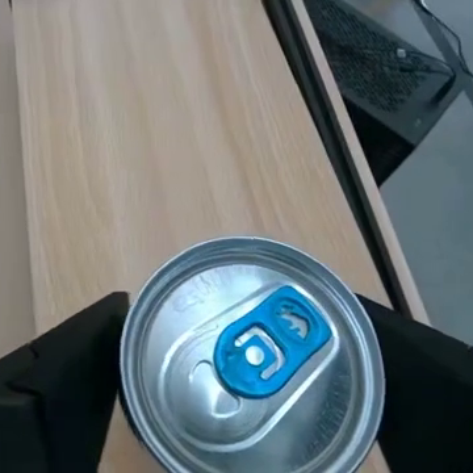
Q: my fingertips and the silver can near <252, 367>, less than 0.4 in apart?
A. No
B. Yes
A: A. No
